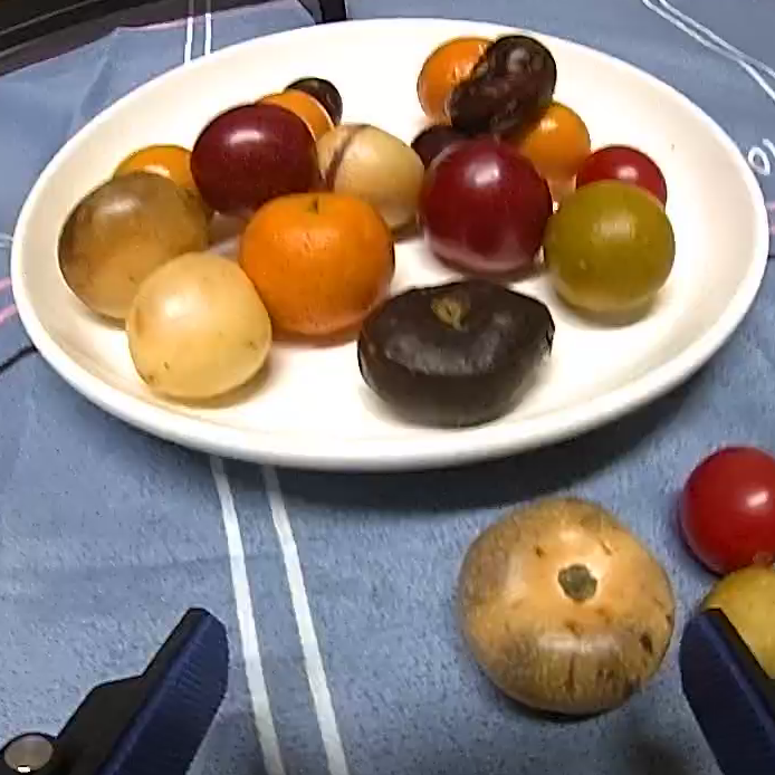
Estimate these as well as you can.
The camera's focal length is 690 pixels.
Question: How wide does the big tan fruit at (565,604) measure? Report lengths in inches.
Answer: 1.6

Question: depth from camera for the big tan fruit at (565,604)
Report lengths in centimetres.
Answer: 12.5

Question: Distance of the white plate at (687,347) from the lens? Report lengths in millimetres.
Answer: 159

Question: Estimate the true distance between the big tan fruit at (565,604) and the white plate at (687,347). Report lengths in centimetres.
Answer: 7.2

